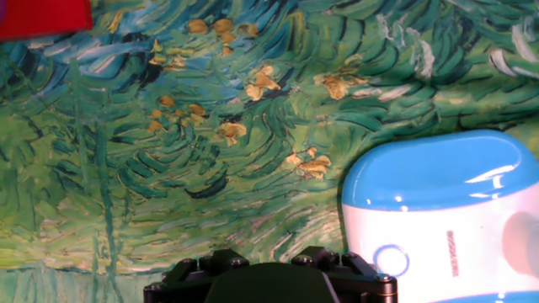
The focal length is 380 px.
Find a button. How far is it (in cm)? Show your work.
Pixel: (392, 259)
Opposite edges: (375, 254), (408, 265)
Size in the image = √((408 − 375)² + (265 − 254)²) = 35 px
Physical size ≈ 2.7 cm
Distance = focal length × physical size / size in the image = 380 × 2.7 / 35 = 29.3 cm
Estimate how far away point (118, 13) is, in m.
0.318
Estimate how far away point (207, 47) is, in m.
0.317
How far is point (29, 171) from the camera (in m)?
0.331
